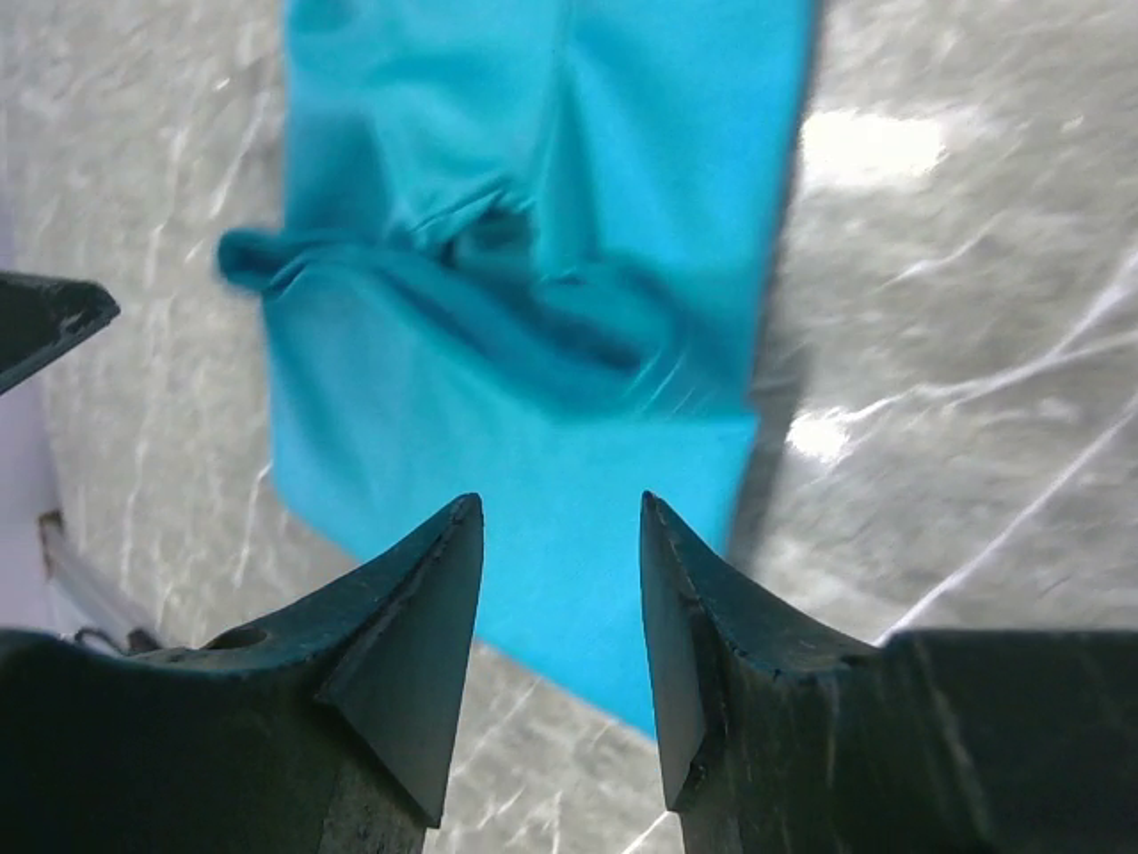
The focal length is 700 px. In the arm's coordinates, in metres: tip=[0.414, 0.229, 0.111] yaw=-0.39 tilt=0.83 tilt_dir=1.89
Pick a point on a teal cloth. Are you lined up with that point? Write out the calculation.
Teal cloth: at (511, 274)
Spot straight below the gripper: (720, 425)
Gap right in the image ≈ -0.087 m
Gap up in the image ≈ 0.041 m
Image right, in the arm's axes = (cos(yaw), sin(yaw)) = (cos(-0.39), sin(-0.39)) = (0.925, -0.380)
Image up, in the arm's axes = (-sin(yaw), cos(yaw)) = (0.380, 0.925)
Move = gap right * image right + gap up * image up = -0.087 * (0.925, -0.380) + 0.041 * (0.380, 0.925) = (-0.065, 0.071) m
Target = tip + move = (0.414, 0.229) + (-0.065, 0.071) = (0.349, 0.300) m
Length of the move = sqrt((-0.065)^2 + 0.071^2) = 0.096 m
Lined up (within 0.02 m)? 0.096 >= 0.02, so no
